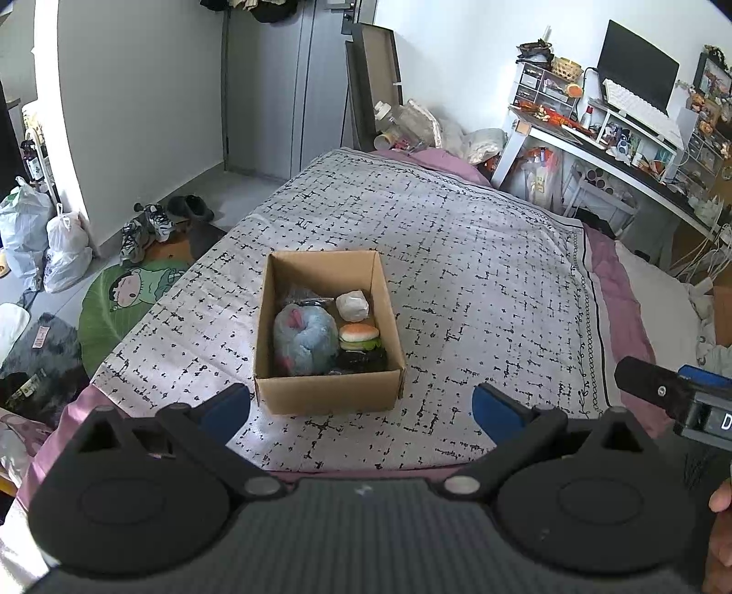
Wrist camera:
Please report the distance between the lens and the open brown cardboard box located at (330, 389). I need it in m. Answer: 0.333 metres
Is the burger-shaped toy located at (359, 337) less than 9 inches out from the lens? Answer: no
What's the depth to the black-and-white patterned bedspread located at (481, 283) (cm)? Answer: 56.9 centimetres
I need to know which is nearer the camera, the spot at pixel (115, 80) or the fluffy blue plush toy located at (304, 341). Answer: the fluffy blue plush toy located at (304, 341)
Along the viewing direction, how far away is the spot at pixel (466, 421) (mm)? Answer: 387 millimetres
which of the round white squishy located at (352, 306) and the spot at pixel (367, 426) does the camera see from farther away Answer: the round white squishy located at (352, 306)
